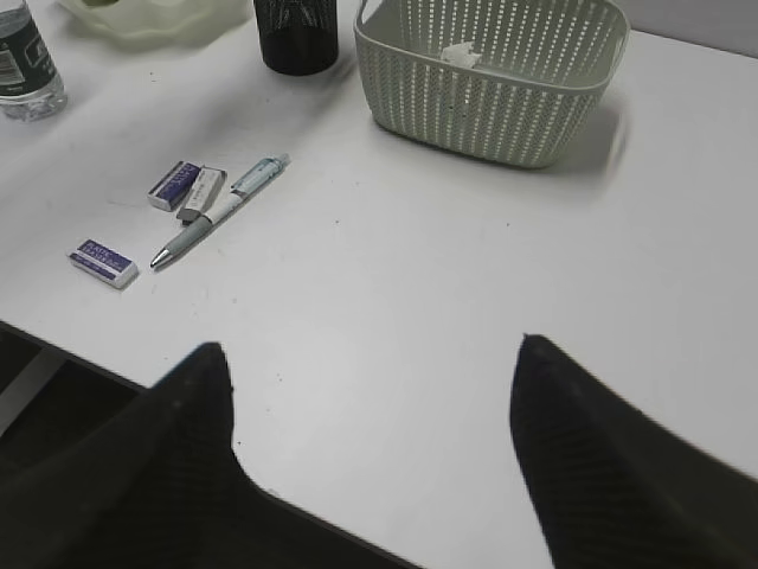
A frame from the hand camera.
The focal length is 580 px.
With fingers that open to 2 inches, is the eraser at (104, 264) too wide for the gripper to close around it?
No.
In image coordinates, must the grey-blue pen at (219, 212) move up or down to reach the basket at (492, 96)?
Up.
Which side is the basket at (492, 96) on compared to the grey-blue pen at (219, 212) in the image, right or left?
Right.
